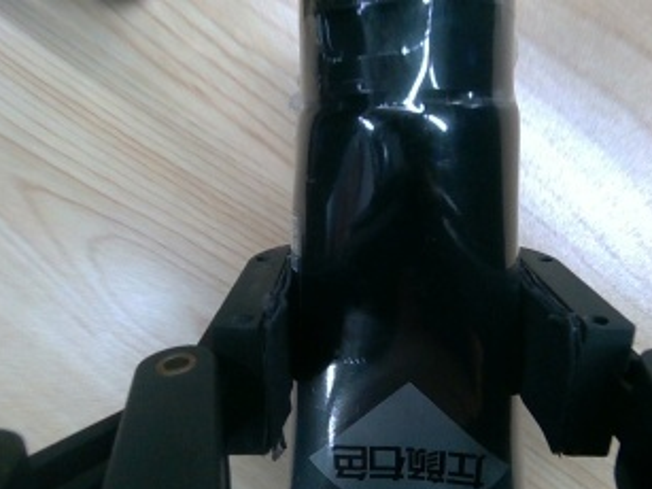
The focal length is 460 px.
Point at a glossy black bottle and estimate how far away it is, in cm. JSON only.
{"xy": [406, 243], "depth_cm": 7.6}
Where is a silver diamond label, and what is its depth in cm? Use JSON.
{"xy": [402, 462], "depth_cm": 7.7}
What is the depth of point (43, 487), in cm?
5.8
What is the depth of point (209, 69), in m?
0.136
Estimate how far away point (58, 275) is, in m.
0.147
